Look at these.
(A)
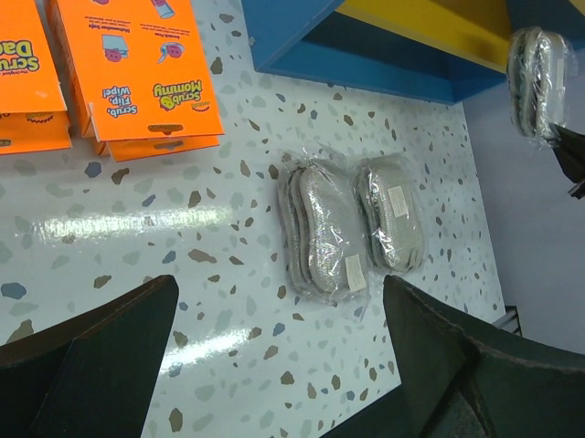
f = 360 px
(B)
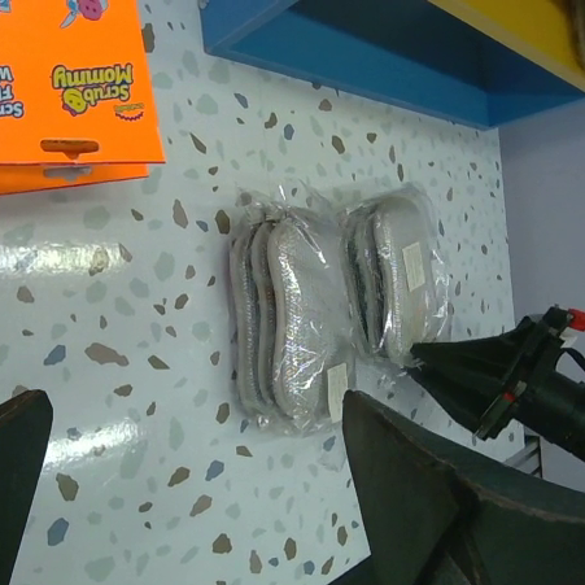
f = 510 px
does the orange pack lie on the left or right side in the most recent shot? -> left
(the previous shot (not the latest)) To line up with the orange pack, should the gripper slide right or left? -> left
